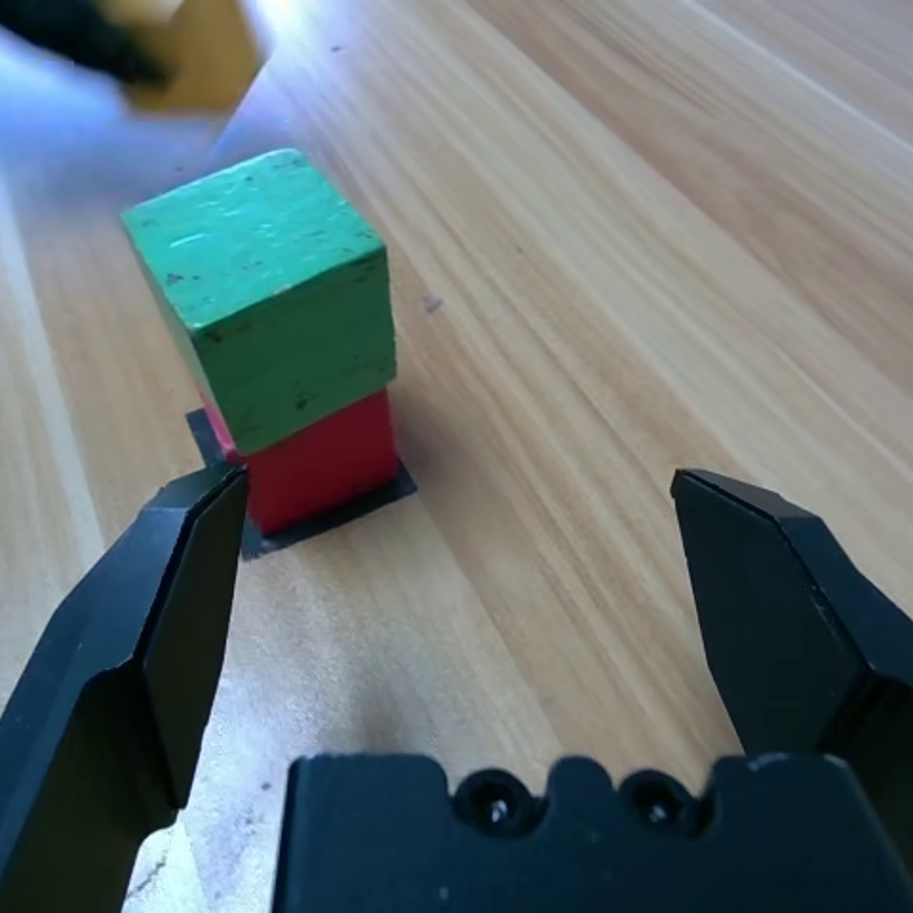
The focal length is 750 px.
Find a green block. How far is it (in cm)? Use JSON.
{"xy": [267, 271], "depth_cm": 13.7}
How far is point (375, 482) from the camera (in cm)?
19.9
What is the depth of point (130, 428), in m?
0.22
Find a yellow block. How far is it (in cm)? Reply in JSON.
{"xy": [208, 48], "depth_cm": 22.4}
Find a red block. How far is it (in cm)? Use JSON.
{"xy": [343, 455], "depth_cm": 18.3}
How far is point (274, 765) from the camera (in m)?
0.16
